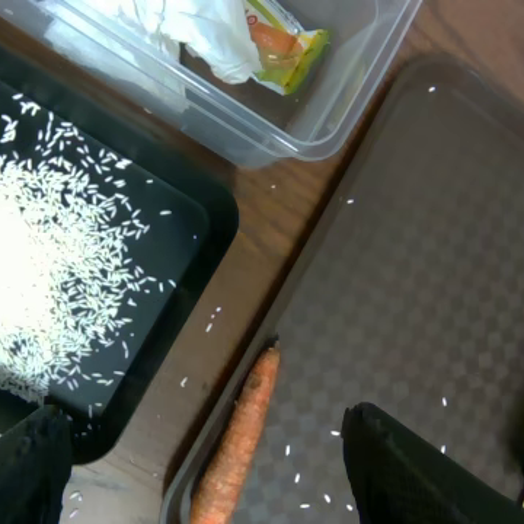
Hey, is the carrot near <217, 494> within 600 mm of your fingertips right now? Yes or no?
yes
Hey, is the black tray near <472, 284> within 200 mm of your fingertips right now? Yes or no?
no
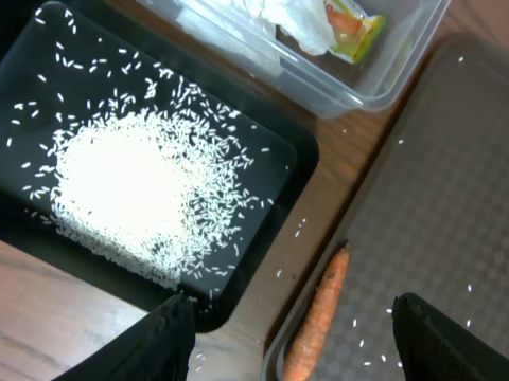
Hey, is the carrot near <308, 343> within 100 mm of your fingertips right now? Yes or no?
no
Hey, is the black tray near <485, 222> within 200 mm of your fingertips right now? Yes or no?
no
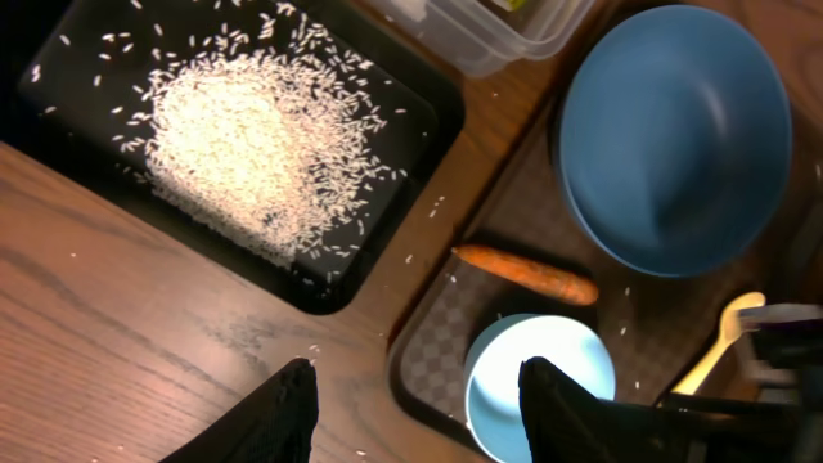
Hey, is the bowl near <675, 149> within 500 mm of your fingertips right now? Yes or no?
yes
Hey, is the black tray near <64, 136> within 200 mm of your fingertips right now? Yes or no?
no
